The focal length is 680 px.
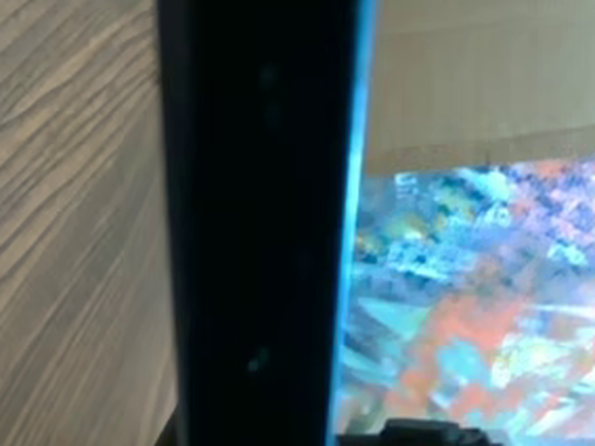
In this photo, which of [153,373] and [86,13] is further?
[153,373]

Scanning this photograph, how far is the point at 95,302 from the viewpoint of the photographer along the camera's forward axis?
28.9cm

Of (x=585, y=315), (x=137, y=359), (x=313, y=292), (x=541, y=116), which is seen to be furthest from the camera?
(x=585, y=315)

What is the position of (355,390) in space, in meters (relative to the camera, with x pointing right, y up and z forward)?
(0.100, -0.299, 1.243)

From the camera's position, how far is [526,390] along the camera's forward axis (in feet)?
3.90

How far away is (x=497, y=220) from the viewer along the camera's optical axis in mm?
1030

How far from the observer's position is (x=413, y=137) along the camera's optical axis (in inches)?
37.93

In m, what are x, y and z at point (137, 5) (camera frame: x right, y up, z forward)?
(-0.086, 0.117, 0.355)

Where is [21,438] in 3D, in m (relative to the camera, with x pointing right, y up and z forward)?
(-0.094, -0.074, 0.230)

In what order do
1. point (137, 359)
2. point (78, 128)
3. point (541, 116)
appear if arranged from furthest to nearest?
1. point (541, 116)
2. point (137, 359)
3. point (78, 128)

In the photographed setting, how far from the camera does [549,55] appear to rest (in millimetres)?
882

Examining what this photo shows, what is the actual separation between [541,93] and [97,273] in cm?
76.6

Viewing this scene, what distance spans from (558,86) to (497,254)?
278 mm

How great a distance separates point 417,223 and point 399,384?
329 mm

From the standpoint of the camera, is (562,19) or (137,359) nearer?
(137,359)

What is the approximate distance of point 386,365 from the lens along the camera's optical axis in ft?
3.94

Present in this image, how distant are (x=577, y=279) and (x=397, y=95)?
0.41 metres

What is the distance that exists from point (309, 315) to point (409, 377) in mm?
1199

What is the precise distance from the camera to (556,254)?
1.05 meters

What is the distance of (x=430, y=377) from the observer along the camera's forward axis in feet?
3.95

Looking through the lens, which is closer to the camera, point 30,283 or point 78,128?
point 30,283

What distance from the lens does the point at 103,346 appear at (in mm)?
295

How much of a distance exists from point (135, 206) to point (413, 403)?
3.270ft
